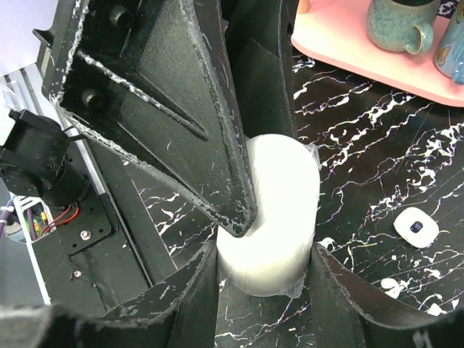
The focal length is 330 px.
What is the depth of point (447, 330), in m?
0.04
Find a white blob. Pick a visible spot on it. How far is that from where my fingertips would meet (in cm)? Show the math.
Where the fingertips would meet: pixel (265, 248), depth: about 14.9 cm
White blob: pixel (264, 262), depth: about 12.8 cm
Ahead = object depth - fingertip depth = 12.8 - 14.9 = -2.1 cm
Right of the fingertips: about 0.0 cm
Down from the fingertips: about 0.3 cm
Total distance = sqrt(ahead^2 + right^2 + down^2) = sqrt((-2.1)^2 + 0.0^2 + 0.3^2) = 2.1 cm
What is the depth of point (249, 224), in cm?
11.5
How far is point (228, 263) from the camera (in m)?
0.13
